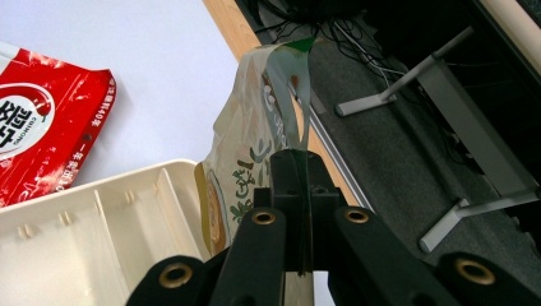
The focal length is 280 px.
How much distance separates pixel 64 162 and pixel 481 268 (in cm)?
29.0

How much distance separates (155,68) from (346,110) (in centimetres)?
125.3

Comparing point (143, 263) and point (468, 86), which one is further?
point (468, 86)

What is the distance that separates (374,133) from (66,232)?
1503mm

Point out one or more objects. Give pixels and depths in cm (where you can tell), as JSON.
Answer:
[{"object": "pouch", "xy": [246, 158]}, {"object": "tray", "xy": [89, 242], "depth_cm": 23.5}]

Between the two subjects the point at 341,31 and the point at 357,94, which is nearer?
the point at 357,94

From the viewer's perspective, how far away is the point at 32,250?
217 millimetres

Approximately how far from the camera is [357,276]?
2.26 inches

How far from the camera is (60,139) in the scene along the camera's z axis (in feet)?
0.82

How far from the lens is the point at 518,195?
1257mm

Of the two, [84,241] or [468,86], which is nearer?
[84,241]

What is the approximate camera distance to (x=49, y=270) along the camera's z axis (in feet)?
0.71

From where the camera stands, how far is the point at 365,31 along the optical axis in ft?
6.30

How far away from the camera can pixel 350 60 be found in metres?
1.71

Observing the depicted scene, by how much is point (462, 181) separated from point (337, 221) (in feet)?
6.57

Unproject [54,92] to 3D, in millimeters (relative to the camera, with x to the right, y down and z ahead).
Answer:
(-210, -59, 268)

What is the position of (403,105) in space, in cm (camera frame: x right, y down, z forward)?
(84.8, -30.4, 175.3)

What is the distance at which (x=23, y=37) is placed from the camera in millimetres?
285
